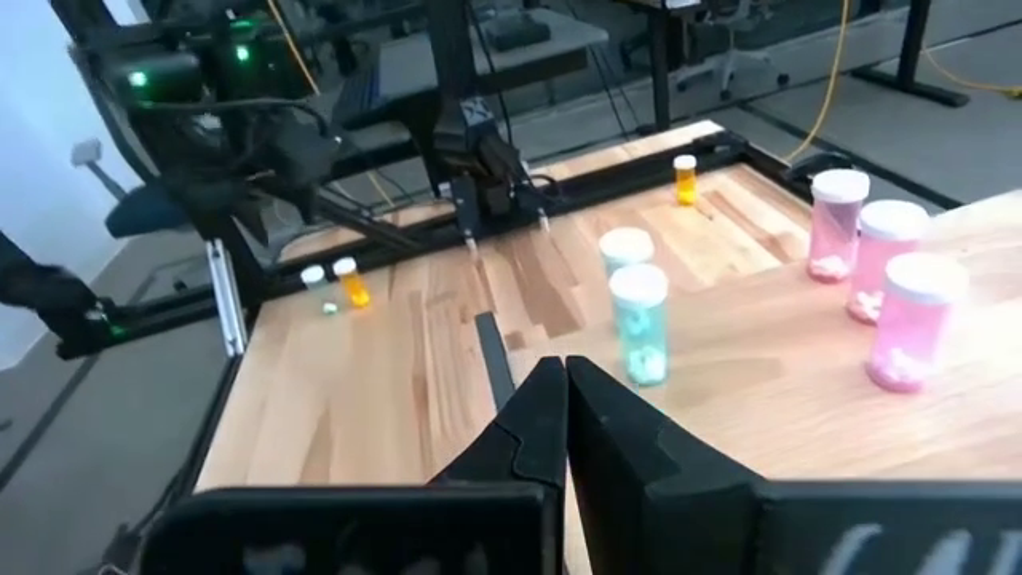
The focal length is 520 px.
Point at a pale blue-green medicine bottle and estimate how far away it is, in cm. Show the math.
Position in the image: (641, 289)
Endpoints: (615, 325), (666, 325)
Size in the image = 666 - 615 = 51 px
Actual size ≈ 2.4 cm
Distance = focal length · actual size / size in the image = 520 · 2.4 / 51 = 24.5 cm
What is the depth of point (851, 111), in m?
2.744
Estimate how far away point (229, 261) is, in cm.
67.5
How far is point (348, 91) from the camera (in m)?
1.276
